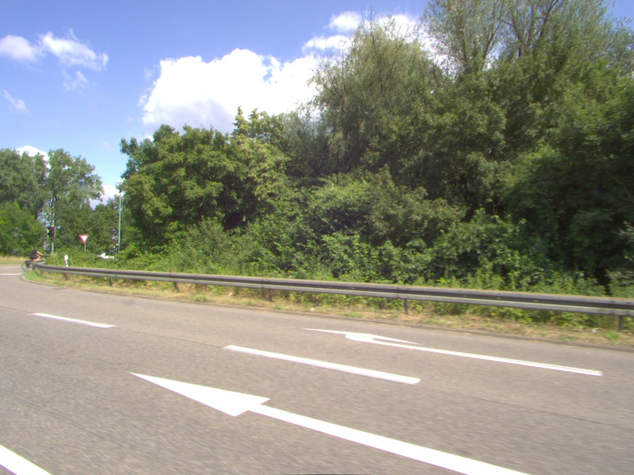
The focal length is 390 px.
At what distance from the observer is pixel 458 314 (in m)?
9.04

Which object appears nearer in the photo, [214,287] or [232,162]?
[214,287]

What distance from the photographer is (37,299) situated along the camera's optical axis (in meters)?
11.8

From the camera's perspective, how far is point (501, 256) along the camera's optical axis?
420 inches

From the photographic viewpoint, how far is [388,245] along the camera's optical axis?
41.5 ft

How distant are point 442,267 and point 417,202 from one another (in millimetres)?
3198

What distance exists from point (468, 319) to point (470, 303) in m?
0.47

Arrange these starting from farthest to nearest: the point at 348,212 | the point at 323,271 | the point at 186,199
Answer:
the point at 186,199, the point at 348,212, the point at 323,271

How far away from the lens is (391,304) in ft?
32.1

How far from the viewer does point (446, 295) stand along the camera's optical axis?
27.5 feet

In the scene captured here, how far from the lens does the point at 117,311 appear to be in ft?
31.7

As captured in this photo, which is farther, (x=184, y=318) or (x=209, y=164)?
(x=209, y=164)

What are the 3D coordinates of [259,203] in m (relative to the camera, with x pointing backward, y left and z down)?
(-28.89, 4.23, -2.40)

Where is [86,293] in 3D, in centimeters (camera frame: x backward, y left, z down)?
(-1365, 803, 189)

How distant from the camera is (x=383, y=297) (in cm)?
911

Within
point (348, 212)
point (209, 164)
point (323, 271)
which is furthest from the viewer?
point (209, 164)

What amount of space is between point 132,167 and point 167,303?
26520 mm

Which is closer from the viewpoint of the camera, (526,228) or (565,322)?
(565,322)

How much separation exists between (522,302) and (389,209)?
6878mm

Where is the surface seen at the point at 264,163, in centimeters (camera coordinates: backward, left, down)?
(-2820, 377, -511)

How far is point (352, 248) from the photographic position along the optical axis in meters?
14.0

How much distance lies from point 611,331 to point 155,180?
26.3 meters

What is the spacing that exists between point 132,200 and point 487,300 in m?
24.6
